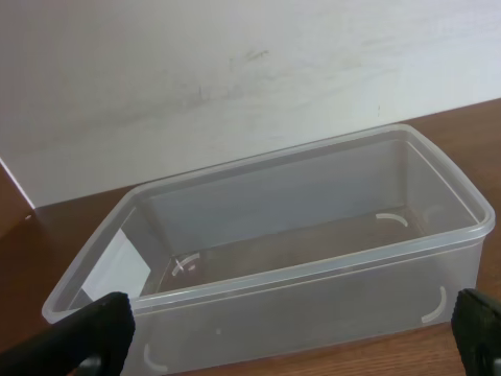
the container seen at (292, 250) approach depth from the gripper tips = 0.239 m
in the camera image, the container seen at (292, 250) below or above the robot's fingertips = above
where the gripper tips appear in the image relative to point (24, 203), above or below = below
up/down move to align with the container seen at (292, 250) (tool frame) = 0.156 m down
